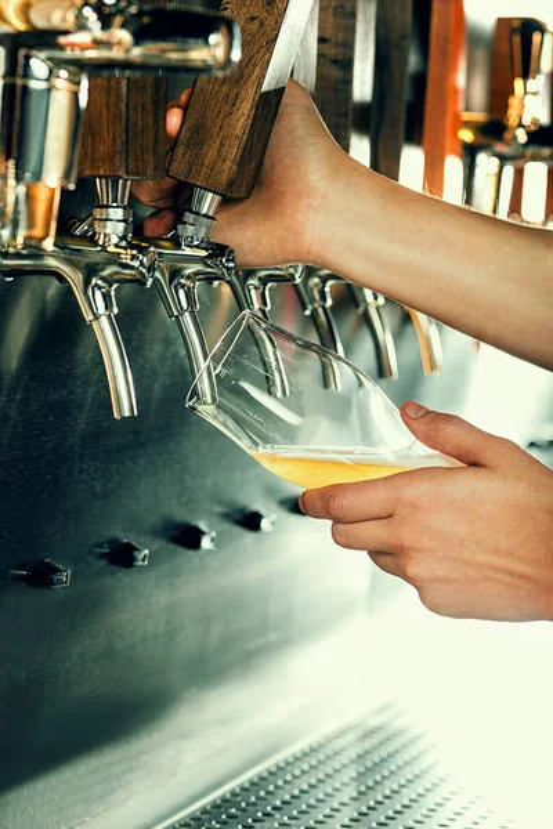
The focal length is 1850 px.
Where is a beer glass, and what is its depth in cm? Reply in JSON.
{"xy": [303, 408], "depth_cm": 101.4}
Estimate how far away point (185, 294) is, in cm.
104.5
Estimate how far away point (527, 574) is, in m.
1.050
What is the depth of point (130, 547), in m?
1.187
